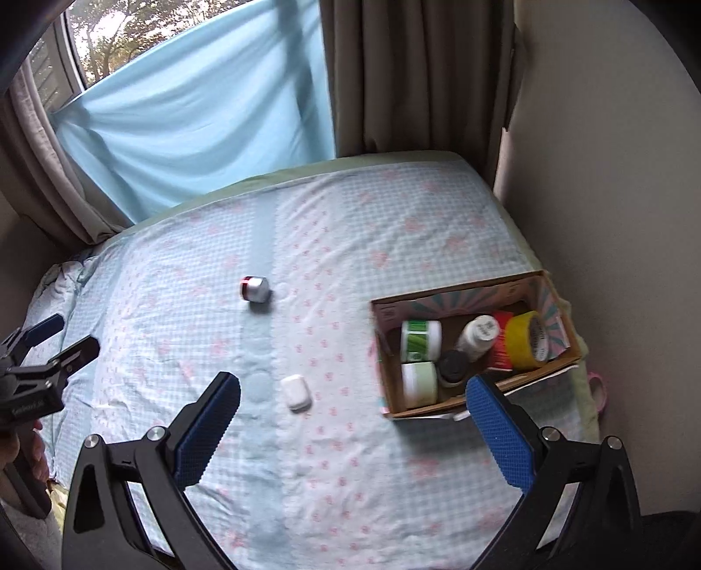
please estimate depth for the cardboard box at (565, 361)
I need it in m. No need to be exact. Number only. 0.31
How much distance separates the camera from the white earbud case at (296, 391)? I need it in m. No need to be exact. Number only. 0.43
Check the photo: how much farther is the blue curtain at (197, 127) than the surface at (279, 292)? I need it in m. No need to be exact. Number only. 0.20
